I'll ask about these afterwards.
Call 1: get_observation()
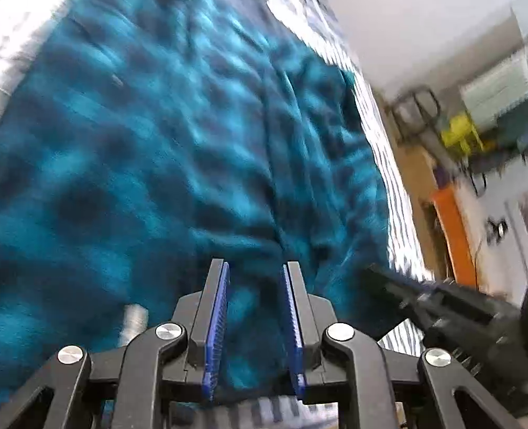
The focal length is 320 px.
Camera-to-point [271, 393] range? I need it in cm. 22.9 cm
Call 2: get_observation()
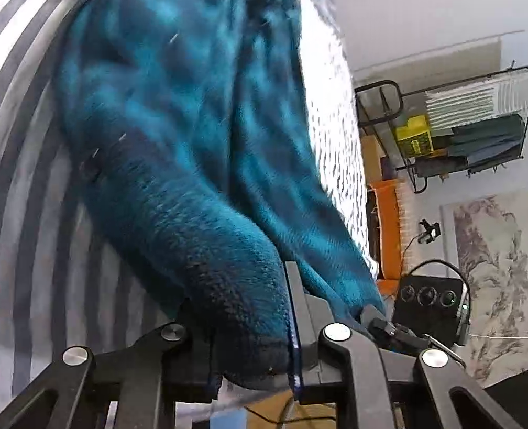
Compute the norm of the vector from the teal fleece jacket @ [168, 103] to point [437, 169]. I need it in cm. 286.1 cm
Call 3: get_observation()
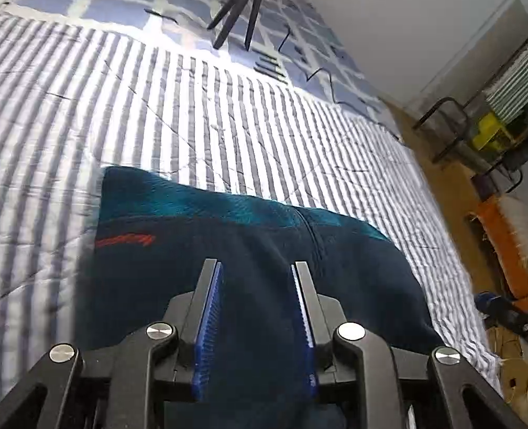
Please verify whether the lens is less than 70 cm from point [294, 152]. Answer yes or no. yes
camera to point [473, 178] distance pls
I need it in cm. 177.8 cm
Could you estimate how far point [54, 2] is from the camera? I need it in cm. 38.3 cm
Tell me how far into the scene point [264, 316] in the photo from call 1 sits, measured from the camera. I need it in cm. 24.7 cm
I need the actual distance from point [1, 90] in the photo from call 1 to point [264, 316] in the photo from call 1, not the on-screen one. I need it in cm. 27.1 cm
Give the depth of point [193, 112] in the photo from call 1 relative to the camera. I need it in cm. 25.9 cm
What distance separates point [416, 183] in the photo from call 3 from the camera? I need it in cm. 65.9 cm
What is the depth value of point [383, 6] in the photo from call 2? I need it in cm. 159.2 cm
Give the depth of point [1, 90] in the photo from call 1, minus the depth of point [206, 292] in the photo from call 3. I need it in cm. 6.6 cm
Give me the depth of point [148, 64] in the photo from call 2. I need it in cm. 18.8 cm
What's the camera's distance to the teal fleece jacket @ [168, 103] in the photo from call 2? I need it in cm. 19.9 cm
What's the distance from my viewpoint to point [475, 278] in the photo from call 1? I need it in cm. 140.1 cm
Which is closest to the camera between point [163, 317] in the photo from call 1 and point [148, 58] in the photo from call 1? point [163, 317] in the photo from call 1
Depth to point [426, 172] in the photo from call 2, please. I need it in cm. 263.3 cm
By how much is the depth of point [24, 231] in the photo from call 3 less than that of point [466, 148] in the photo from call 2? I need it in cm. 199.1 cm
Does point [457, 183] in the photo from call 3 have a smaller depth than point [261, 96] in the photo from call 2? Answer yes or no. no
